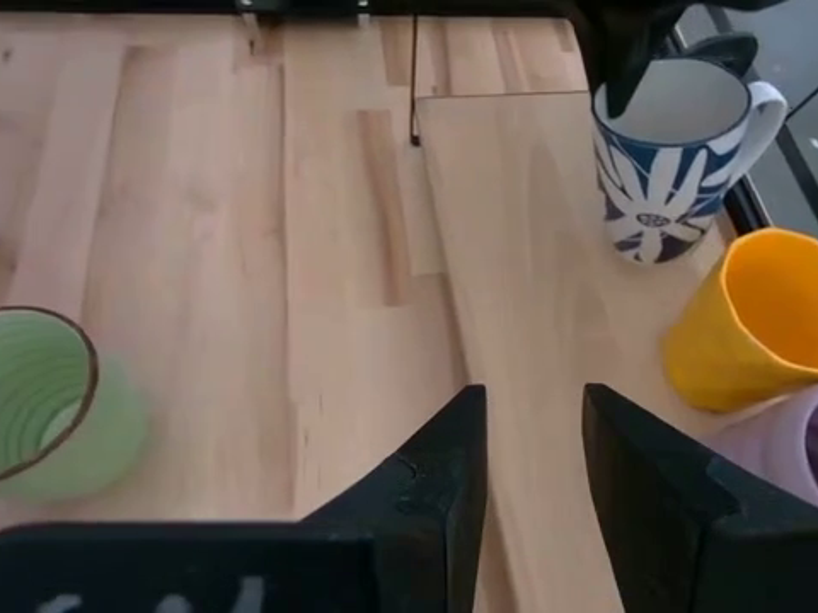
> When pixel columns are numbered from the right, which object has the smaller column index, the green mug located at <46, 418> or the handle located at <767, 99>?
The handle
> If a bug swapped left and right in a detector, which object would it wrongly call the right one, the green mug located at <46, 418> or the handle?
The green mug
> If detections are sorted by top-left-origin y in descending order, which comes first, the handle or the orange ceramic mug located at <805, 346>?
The orange ceramic mug
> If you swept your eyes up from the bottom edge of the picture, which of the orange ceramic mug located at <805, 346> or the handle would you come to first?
The orange ceramic mug
